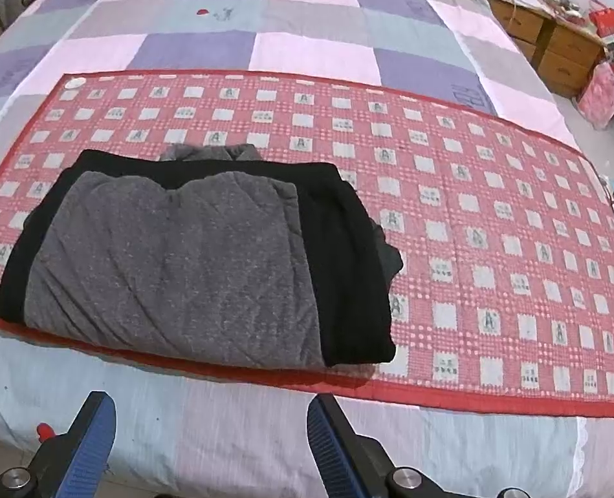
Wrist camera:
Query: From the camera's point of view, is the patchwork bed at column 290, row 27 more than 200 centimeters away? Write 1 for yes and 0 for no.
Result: 0
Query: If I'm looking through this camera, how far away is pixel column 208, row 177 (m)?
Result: roughly 0.509 meters
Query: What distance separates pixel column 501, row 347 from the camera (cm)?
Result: roughly 54.3 centimeters
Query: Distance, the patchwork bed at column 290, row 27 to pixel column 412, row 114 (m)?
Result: roughly 0.457 meters
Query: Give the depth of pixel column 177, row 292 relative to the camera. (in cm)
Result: roughly 42.3 centimeters
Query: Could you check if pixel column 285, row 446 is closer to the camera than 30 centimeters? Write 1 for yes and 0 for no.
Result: 0
